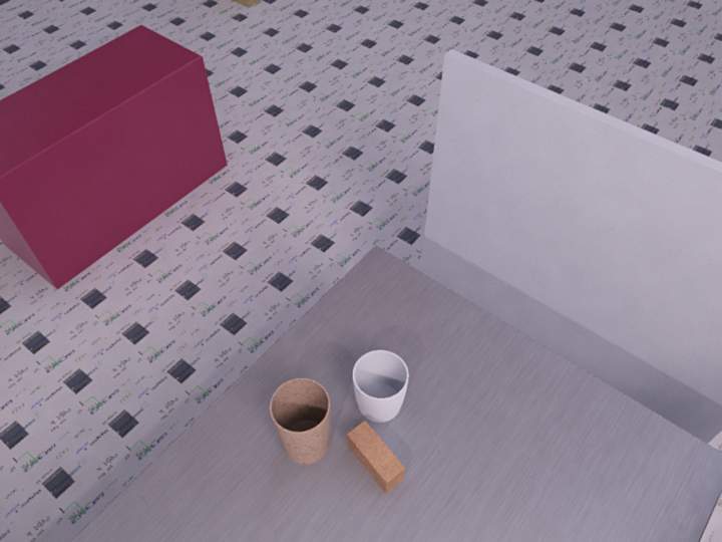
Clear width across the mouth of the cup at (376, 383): 0.075 metres
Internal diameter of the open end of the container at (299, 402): 0.075 metres
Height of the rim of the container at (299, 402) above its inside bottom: 0.115 metres
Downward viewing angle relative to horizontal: 52°
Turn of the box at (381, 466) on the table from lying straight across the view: 52°
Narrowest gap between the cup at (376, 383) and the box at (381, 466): 0.016 metres
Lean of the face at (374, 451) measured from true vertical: 90°
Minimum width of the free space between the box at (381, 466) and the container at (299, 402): 0.024 metres
